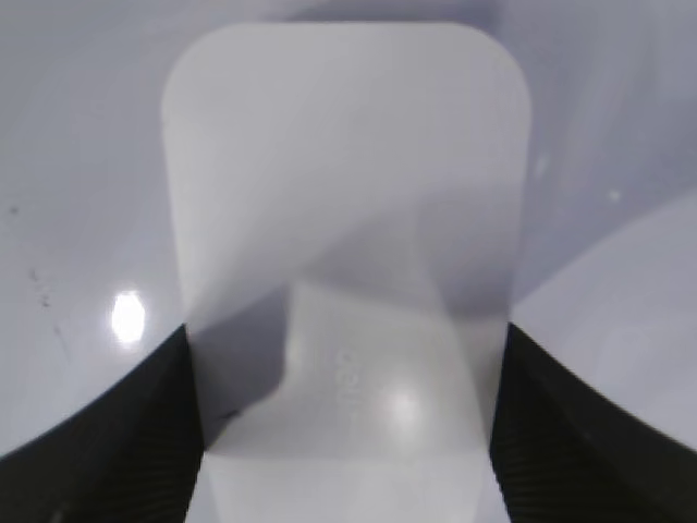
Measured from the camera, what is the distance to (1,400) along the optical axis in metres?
0.150

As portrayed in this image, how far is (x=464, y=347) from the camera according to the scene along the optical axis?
0.337ft

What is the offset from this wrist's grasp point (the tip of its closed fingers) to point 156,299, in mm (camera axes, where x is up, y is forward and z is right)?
(11, 16, -49)

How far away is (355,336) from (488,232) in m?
0.031

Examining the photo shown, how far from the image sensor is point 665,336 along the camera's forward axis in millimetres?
157

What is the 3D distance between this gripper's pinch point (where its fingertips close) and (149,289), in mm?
54

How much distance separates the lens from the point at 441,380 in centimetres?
10.5

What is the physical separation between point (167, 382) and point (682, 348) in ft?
0.480

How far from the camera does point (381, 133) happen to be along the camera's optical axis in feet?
0.295

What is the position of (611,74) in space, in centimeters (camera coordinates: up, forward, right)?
(3.8, 12.2, 5.9)

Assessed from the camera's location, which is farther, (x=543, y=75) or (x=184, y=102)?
(x=543, y=75)

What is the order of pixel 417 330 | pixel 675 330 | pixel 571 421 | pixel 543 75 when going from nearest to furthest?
pixel 571 421, pixel 417 330, pixel 543 75, pixel 675 330

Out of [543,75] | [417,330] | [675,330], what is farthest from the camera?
[675,330]

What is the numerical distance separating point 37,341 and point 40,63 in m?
0.072

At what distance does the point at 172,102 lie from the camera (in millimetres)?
88

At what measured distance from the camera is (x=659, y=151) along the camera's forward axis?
13.1cm

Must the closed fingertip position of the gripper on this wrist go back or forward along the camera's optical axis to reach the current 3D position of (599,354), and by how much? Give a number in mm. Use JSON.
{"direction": "forward", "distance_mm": 37}

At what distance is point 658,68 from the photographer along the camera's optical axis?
122 millimetres

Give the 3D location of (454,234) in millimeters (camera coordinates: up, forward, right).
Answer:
(1, 95, 18)

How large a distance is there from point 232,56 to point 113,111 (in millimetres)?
47

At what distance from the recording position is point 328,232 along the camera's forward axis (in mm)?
95

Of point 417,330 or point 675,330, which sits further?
point 675,330

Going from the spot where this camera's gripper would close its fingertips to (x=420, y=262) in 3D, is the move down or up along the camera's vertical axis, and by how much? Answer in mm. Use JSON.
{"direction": "up", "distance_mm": 22}

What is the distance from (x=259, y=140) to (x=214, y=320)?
0.035 meters

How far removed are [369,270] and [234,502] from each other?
0.202 feet

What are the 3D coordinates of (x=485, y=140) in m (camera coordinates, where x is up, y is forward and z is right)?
(0.017, 0.090, 0.023)
